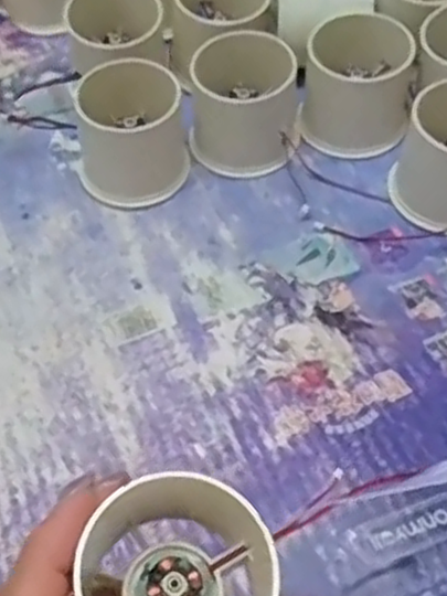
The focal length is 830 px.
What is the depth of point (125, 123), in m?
0.398
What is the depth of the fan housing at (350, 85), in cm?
41.4
